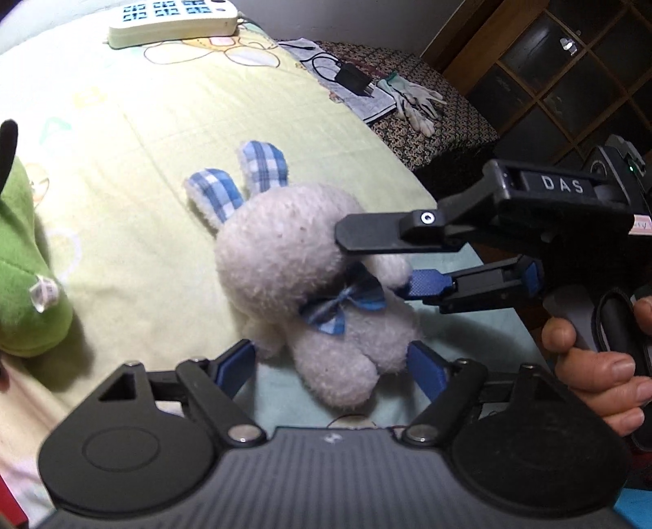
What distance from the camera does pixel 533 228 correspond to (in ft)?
0.336

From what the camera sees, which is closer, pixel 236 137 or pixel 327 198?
pixel 327 198

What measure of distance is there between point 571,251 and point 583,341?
4.5cm

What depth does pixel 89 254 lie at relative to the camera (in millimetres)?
136

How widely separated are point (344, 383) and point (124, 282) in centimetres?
13.1

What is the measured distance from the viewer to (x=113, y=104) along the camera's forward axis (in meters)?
0.181

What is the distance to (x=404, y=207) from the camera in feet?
0.859

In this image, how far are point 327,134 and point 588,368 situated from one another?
0.884 feet

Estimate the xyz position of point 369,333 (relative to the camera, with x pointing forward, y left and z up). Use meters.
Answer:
(0.140, -0.016, -0.029)

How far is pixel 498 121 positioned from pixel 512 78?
203 mm

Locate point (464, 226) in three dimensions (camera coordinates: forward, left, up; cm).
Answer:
(10.7, -4.8, 1.7)

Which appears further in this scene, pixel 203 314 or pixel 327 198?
pixel 203 314

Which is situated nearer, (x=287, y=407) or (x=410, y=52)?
(x=287, y=407)

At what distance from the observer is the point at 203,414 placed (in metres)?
0.068

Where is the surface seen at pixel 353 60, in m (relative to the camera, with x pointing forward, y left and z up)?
(0.649, -0.044, 0.545)

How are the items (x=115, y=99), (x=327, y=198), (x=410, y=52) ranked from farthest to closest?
(x=410, y=52)
(x=115, y=99)
(x=327, y=198)

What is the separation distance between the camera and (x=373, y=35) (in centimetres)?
71.9

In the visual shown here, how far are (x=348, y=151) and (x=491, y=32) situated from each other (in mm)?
1112

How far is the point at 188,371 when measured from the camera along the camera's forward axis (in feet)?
0.285

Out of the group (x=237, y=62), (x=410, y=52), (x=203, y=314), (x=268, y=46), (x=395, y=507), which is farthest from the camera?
(x=410, y=52)

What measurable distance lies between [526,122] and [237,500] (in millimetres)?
1329

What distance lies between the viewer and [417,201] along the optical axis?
0.274 metres

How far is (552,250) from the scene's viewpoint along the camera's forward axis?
0.370 ft
